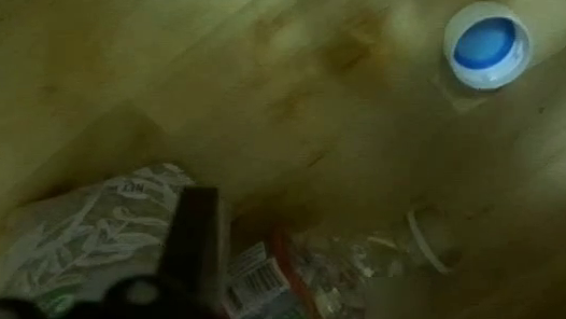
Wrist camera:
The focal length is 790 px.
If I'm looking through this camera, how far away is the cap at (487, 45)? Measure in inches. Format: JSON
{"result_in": 11.8}
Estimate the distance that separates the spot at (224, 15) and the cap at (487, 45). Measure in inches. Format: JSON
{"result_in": 4.0}
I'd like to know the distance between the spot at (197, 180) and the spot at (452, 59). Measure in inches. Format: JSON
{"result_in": 4.5}
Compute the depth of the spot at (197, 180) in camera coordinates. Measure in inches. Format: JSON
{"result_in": 12.8}
